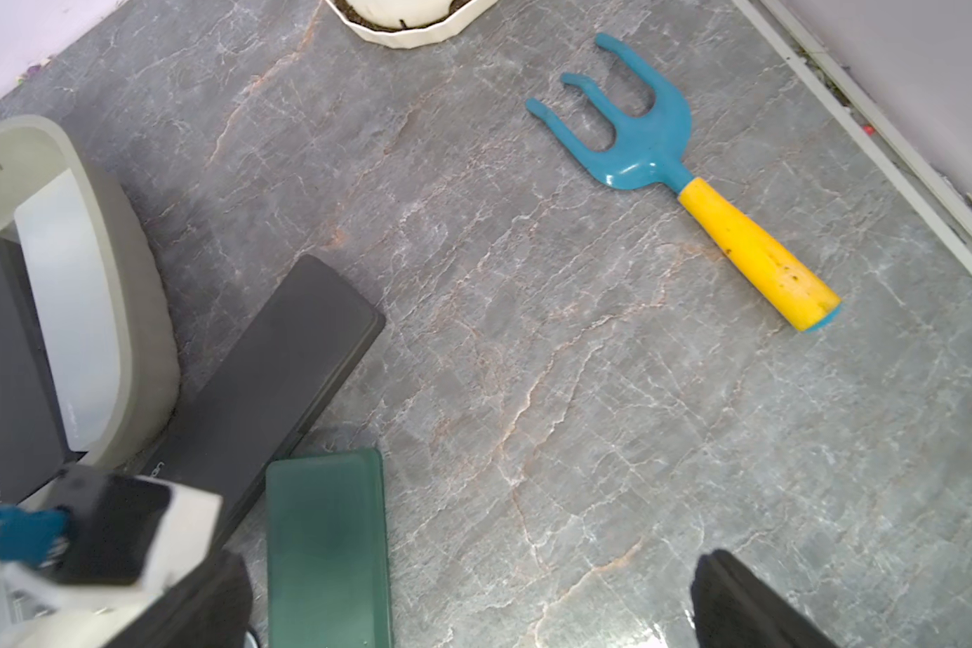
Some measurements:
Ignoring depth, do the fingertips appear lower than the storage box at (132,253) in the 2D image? Yes.
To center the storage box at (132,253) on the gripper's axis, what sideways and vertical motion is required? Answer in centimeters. Left: 23.5 centimeters, then down: 2.4 centimeters.
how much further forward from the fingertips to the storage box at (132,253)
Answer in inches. 9.8 inches.
